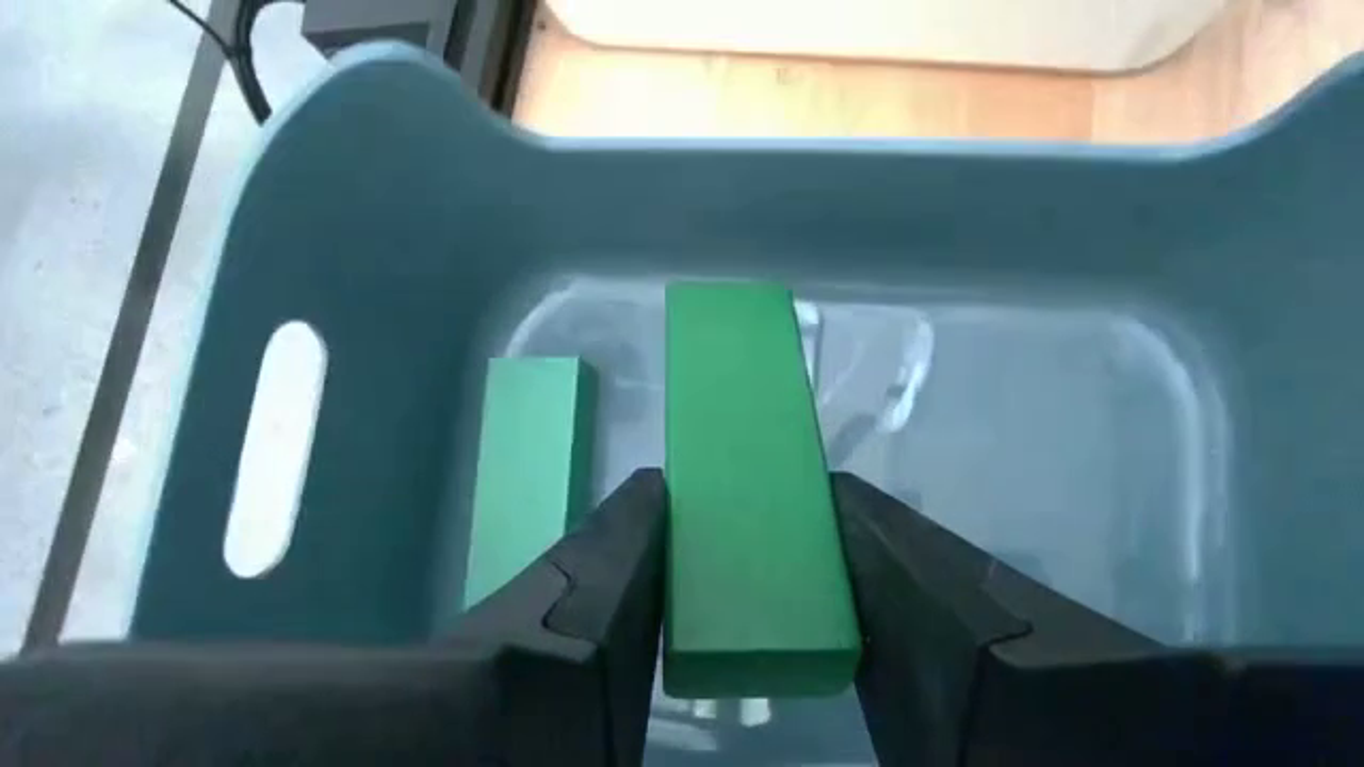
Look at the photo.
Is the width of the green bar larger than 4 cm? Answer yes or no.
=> no
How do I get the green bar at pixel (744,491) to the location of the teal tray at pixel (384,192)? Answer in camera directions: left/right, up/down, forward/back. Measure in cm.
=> left by 6.8 cm; up by 5.3 cm; forward by 4.1 cm
